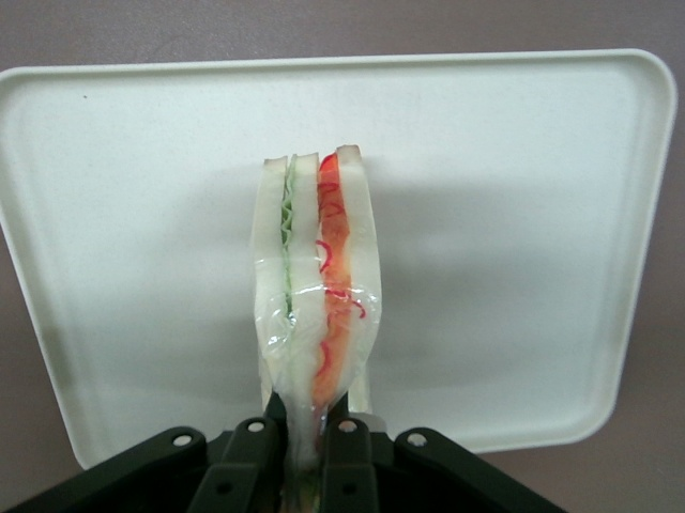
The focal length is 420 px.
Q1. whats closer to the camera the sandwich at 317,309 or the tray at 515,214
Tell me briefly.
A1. The sandwich is nearer.

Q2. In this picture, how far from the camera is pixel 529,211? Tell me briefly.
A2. Around 25.3 centimetres.

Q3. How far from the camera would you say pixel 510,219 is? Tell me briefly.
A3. It's about 25.4 centimetres away.

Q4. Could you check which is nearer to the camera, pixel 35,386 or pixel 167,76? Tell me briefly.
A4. Should be pixel 167,76.

